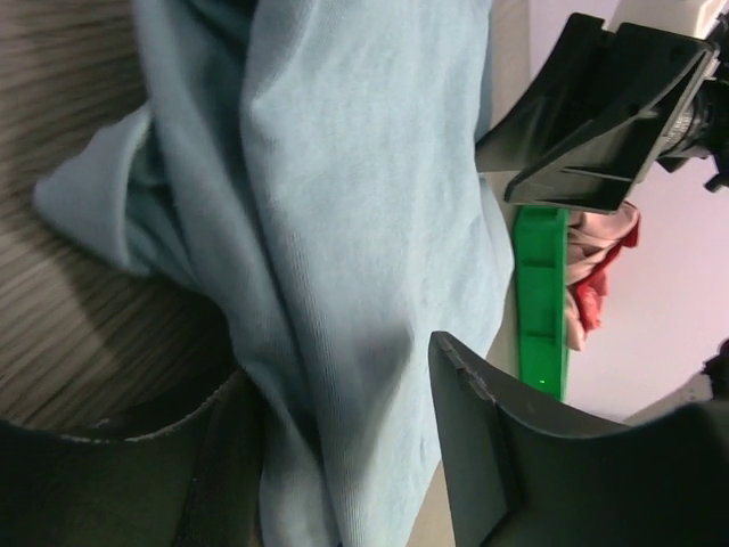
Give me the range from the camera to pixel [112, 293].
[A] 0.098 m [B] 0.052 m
[A] 0.098 m
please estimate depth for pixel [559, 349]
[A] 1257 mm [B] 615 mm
[B] 615 mm
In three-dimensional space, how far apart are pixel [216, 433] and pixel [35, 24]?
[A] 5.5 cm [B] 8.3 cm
[B] 8.3 cm
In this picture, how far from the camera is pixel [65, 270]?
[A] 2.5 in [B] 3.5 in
[B] 3.5 in
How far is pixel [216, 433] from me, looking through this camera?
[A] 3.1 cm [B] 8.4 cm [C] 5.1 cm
[B] 8.4 cm
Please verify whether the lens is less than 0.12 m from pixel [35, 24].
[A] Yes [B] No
[A] Yes
